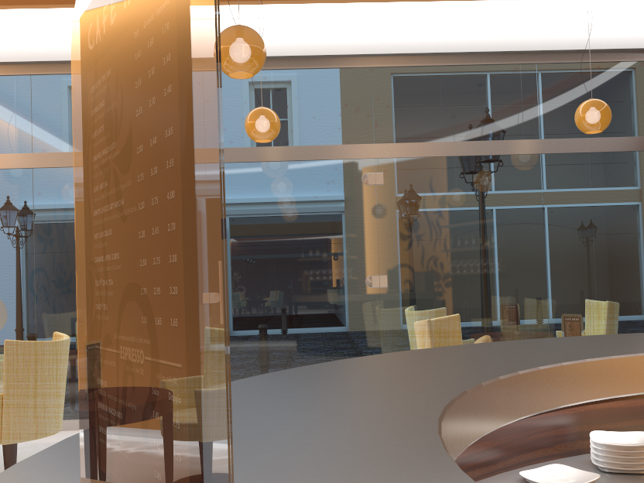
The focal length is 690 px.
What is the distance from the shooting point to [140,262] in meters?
0.37

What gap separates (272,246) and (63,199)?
2.05 m

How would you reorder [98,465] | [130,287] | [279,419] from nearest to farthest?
1. [130,287]
2. [98,465]
3. [279,419]

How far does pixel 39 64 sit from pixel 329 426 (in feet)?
21.8

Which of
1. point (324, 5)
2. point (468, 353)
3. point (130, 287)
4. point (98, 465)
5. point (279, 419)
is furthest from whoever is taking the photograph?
point (324, 5)

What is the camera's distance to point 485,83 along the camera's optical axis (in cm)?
677

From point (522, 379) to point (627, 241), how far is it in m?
5.87

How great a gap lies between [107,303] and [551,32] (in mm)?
7043

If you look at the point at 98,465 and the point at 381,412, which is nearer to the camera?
the point at 98,465

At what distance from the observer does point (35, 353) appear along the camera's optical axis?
4.47 m

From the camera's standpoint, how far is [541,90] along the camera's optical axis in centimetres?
677

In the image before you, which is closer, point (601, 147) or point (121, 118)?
point (121, 118)

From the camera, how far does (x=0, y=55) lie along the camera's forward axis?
6.62 meters

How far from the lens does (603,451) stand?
1.62 m

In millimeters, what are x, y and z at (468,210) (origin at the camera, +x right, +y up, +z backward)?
(1435, 298, -6685)

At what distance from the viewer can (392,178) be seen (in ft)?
22.0

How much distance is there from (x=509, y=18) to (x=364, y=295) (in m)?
3.05

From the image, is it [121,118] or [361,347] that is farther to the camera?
[361,347]

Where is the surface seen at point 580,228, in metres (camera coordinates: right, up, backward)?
(2.55, 0.13, -6.69)

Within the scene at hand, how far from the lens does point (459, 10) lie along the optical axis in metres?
6.63

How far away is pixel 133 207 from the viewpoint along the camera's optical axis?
0.38m

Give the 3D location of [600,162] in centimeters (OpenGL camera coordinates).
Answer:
(275, 78, -673)

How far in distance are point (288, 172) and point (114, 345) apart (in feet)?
20.7
